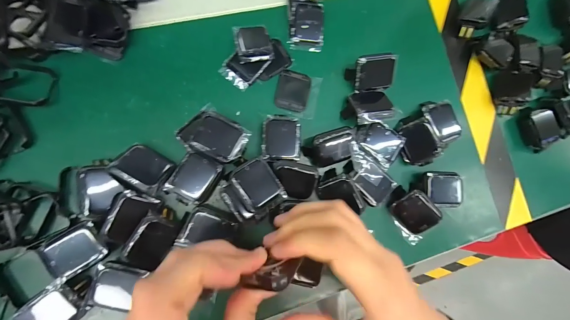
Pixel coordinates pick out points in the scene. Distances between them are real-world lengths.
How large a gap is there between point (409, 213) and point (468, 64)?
0.643 ft

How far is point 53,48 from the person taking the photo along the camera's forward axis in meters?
0.216

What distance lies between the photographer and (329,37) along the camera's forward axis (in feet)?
0.891

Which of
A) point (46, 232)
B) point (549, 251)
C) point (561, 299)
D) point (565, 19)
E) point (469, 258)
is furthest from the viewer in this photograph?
point (561, 299)

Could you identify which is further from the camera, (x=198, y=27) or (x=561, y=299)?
(x=561, y=299)

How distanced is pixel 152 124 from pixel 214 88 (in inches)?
2.63

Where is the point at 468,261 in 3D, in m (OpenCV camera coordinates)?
(0.791, 0.439, 1.093)

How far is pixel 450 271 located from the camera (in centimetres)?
108.9

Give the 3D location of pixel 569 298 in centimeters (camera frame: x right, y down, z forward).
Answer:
(132.1, 64.5, 117.9)

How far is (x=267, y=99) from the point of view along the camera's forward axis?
10.09 inches

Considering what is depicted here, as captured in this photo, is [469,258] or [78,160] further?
[469,258]

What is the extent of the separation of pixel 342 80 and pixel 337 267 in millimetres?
197

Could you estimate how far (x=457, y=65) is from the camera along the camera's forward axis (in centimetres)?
29.9

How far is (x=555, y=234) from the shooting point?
0.600 m

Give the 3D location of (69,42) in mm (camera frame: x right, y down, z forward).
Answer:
(-183, -100, 216)

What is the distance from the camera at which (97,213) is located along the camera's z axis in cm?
21.5

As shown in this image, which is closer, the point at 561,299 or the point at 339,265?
the point at 339,265

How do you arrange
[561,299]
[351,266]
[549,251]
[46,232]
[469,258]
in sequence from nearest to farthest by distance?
1. [351,266]
2. [46,232]
3. [549,251]
4. [469,258]
5. [561,299]

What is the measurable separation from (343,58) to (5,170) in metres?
0.330

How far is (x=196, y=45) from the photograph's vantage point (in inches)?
9.88

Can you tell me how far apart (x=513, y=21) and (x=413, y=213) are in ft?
0.832

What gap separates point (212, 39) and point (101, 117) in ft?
0.415

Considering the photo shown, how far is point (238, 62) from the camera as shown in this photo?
25.0 centimetres
